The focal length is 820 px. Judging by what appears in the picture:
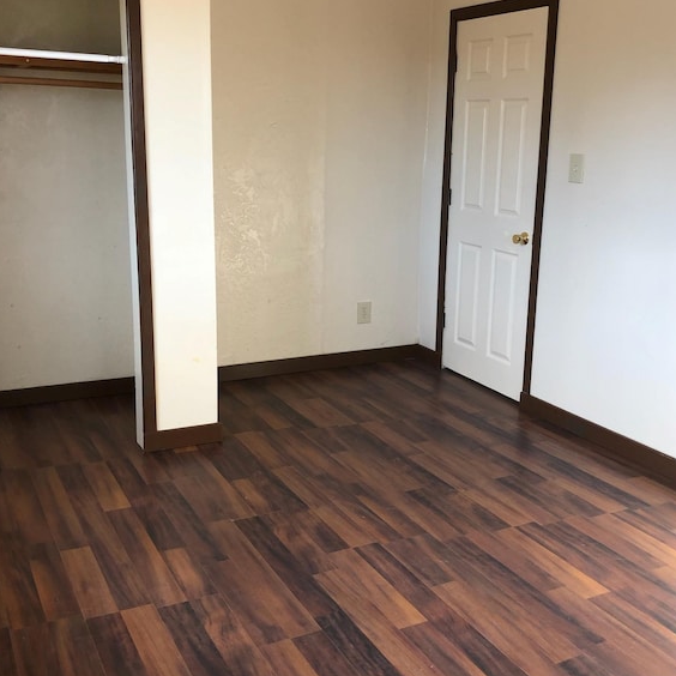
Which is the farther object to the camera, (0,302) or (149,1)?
(0,302)

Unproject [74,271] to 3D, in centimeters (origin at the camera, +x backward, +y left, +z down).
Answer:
(-433, 138, -35)

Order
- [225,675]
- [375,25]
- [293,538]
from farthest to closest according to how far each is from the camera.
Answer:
[375,25] > [293,538] > [225,675]

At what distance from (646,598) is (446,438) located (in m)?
1.49

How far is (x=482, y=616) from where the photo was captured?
257cm

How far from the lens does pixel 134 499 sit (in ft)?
10.9

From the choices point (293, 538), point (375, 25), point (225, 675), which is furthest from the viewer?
point (375, 25)

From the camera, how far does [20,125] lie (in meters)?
4.07

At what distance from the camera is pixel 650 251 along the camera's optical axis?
359cm

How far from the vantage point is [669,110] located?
11.2ft

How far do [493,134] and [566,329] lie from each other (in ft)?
3.87

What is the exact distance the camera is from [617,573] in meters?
2.84

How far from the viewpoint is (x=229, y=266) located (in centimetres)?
473

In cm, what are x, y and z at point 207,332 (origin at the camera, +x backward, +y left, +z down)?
(-380, 60, -3)

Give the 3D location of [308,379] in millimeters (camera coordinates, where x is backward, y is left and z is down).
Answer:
(-4953, 176, 248)

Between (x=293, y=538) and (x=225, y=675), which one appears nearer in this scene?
(x=225, y=675)

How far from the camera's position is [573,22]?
3.88m

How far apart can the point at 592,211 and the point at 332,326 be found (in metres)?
1.83

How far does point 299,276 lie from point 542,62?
1816 mm

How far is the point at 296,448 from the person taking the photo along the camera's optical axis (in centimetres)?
388

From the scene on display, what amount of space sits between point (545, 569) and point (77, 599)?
156cm

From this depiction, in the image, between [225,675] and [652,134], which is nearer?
[225,675]

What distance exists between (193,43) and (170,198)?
0.66 meters
